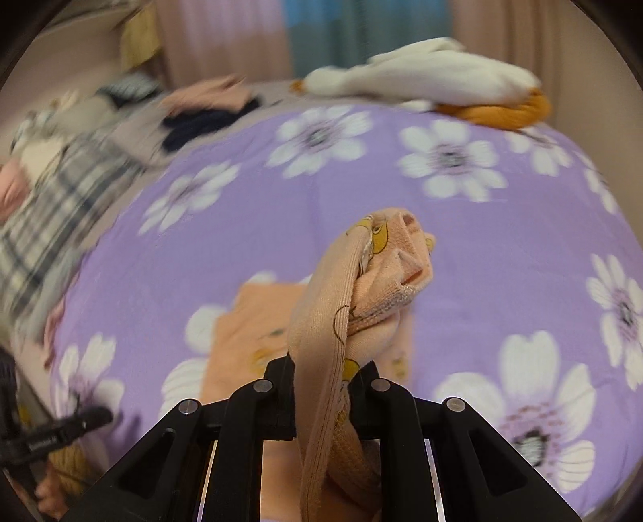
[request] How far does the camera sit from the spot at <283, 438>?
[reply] Its depth is about 6.5cm.
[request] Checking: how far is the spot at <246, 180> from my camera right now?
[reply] 47.3cm or so.
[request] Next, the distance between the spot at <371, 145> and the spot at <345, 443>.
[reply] ~51.6cm
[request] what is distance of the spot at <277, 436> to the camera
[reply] It's about 6.5cm away.
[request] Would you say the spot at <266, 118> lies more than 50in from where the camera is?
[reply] No
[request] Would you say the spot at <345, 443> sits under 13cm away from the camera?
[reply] Yes
